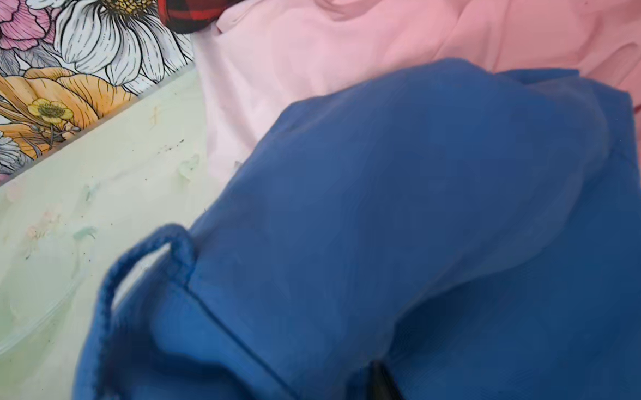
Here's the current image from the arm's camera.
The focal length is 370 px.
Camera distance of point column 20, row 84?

559 mm

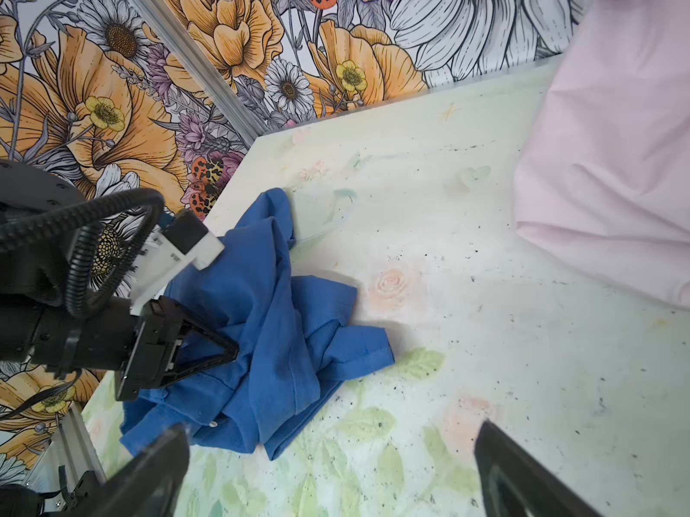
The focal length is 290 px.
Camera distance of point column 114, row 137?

587 mm

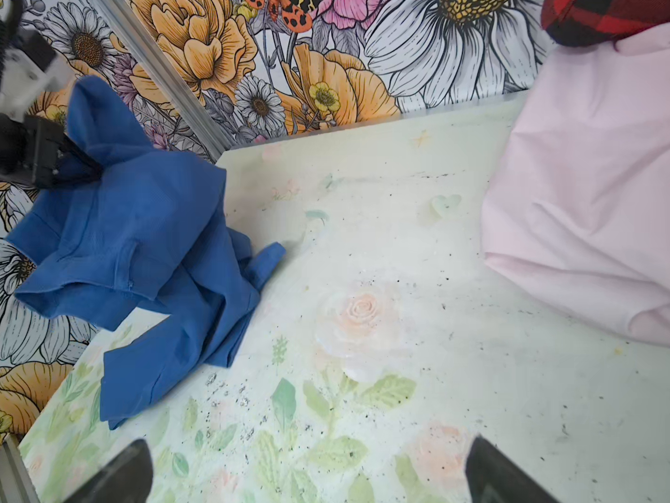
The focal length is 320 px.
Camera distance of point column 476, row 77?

492 mm

